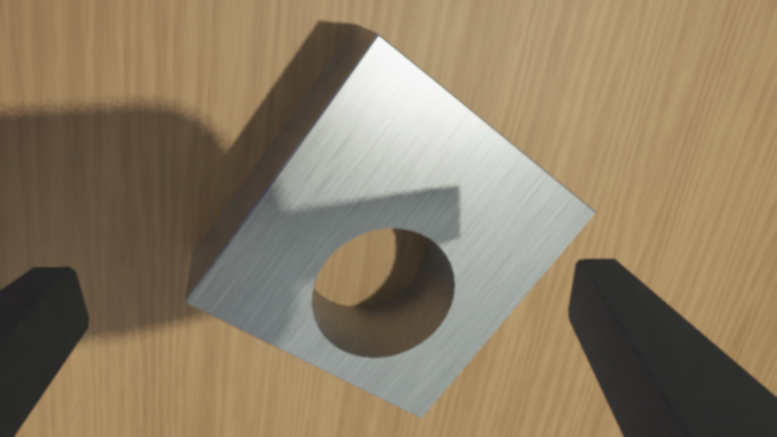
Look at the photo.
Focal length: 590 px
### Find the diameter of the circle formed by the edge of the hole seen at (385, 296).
about 38 millimeters

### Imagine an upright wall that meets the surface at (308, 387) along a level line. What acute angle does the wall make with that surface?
about 90°

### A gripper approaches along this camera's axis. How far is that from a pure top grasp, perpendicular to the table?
about 26°

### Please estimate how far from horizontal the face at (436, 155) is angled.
about 0°

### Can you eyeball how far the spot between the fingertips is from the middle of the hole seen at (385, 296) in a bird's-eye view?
about 27 millimeters

